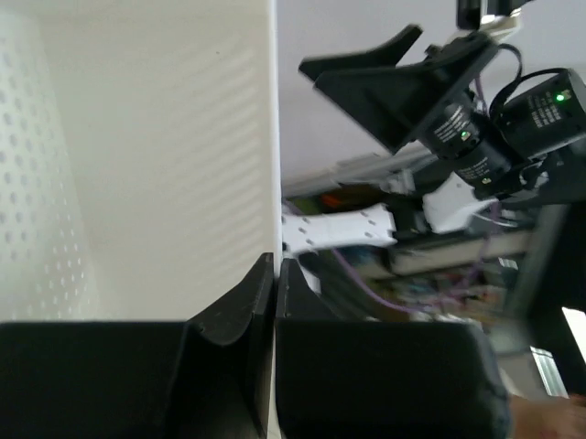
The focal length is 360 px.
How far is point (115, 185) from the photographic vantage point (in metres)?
0.20

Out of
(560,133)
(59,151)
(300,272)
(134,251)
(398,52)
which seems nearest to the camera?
(300,272)

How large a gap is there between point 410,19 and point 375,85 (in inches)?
16.07

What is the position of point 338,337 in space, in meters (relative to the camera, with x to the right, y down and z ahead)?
(0.004, 0.011, 0.033)

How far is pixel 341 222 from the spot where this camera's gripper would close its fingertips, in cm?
45.3

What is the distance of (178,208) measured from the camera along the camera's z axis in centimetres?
21.0

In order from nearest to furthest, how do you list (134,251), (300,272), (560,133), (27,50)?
(300,272)
(27,50)
(134,251)
(560,133)

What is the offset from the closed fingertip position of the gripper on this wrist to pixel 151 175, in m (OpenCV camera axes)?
(-0.074, -0.044, 0.054)

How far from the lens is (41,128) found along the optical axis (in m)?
0.19

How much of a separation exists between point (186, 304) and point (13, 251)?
0.319ft

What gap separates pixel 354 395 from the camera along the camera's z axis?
3.0cm

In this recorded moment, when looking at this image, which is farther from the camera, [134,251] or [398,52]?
[398,52]

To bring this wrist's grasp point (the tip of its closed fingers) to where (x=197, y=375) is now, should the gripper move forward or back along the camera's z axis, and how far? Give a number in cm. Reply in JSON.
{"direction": "back", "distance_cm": 10.5}

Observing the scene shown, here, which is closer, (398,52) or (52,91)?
(52,91)

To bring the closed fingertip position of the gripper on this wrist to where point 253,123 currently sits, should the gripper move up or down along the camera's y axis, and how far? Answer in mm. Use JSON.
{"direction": "up", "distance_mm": 71}

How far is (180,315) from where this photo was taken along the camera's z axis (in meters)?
0.23

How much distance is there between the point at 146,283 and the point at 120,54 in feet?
0.43

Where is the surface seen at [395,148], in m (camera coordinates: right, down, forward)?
(0.080, -0.058, 0.282)

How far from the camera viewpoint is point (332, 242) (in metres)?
0.58

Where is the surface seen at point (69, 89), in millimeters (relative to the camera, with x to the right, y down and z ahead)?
(-117, -70, 187)

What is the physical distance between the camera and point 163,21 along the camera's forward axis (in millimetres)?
176

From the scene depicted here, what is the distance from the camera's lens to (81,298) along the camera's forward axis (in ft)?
0.72

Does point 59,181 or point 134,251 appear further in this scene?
point 134,251

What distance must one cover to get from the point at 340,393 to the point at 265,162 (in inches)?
7.16

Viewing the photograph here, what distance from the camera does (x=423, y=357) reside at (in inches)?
1.26

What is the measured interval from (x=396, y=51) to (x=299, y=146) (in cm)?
46.4

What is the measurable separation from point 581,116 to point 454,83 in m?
0.11
